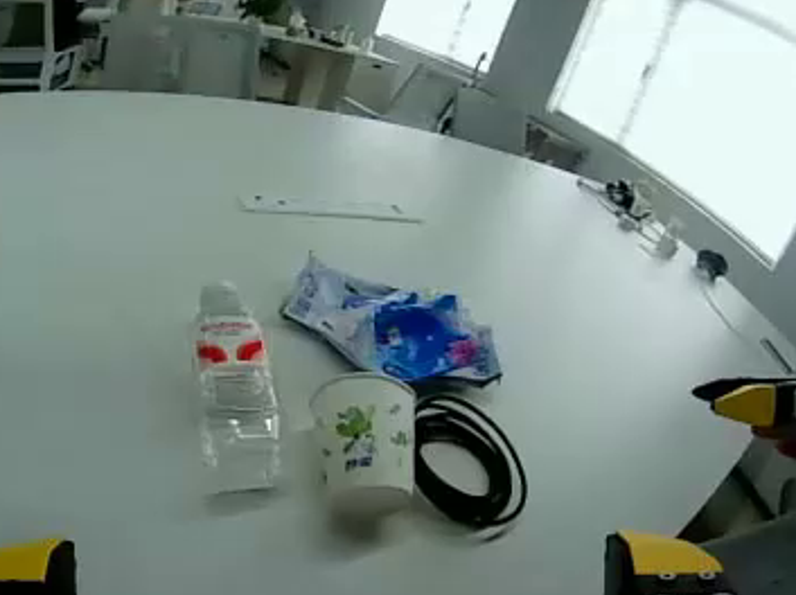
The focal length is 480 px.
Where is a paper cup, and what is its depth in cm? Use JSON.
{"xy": [359, 409], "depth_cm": 29.8}
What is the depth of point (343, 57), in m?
3.18
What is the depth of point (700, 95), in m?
1.76
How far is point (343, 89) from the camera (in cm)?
328.5
